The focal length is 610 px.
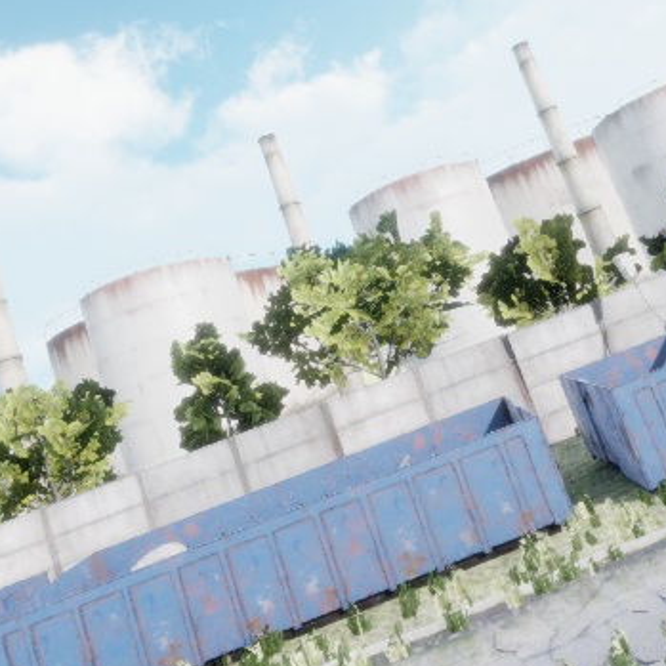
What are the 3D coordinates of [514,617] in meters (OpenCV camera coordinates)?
(2.96, 4.46, 10.30)

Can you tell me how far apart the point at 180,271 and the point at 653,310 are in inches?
1662

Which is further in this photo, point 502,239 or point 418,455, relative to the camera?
point 502,239

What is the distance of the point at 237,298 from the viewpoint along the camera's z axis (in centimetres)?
5682

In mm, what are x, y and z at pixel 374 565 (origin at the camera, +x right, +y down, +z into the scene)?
(936, 4505, 13023)

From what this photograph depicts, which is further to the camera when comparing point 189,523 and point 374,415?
point 374,415

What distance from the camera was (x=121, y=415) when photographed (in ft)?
84.5

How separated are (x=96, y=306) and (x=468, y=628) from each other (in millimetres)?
48452

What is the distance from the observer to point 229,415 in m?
26.2

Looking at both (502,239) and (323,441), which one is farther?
(502,239)

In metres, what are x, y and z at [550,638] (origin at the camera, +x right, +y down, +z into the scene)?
(3.19, 4.32, 9.27)

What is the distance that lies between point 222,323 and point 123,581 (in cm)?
4117

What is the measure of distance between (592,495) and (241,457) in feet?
35.5

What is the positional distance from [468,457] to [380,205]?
132 ft

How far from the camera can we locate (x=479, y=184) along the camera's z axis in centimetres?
5099

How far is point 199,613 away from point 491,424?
26.9 feet

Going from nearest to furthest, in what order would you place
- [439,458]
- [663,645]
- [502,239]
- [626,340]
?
1. [663,645]
2. [439,458]
3. [626,340]
4. [502,239]

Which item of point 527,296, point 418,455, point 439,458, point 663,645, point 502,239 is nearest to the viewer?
point 663,645

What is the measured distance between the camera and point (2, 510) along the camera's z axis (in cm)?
2306

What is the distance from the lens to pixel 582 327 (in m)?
19.0

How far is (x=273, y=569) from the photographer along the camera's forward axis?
43.6ft

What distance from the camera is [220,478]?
2051 cm

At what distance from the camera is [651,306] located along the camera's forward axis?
18.9 metres
